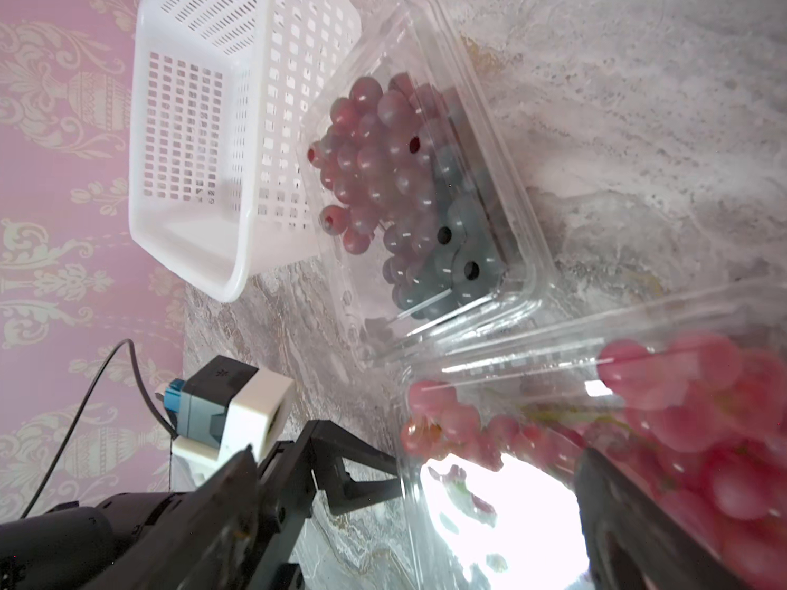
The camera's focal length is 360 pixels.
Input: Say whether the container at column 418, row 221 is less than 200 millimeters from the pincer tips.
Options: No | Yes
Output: Yes
